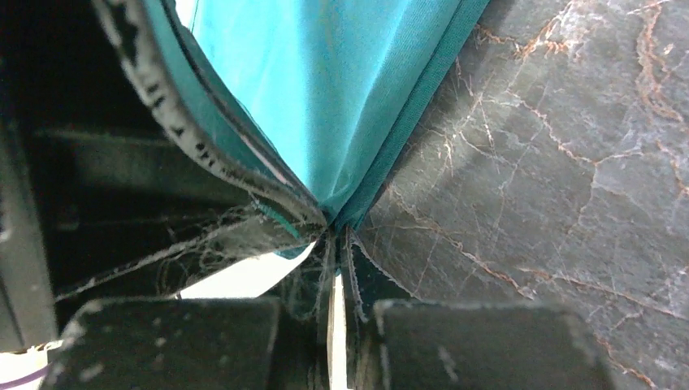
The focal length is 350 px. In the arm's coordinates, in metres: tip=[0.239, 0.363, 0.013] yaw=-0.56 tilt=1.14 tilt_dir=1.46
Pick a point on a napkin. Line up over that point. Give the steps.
Napkin: pixel (341, 90)
Going straight down, the gripper lands at: (349, 235)
Gap right in the image ≈ -0.003 m
Gap up in the image ≈ 0.064 m
Image right, in the arm's axes = (cos(yaw), sin(yaw)) = (cos(-0.56), sin(-0.56)) = (0.847, -0.531)
Image up, in the arm's axes = (-sin(yaw), cos(yaw)) = (0.531, 0.847)
Move = gap right * image right + gap up * image up = -0.003 * (0.847, -0.531) + 0.064 * (0.531, 0.847) = (0.031, 0.056) m
Target = tip + move = (0.239, 0.363) + (0.031, 0.056) = (0.270, 0.419) m
Distance to move = sqrt(0.031^2 + 0.056^2) = 0.064 m
Lined up before moving (within 0.02 m)? 0.064 >= 0.02, so no
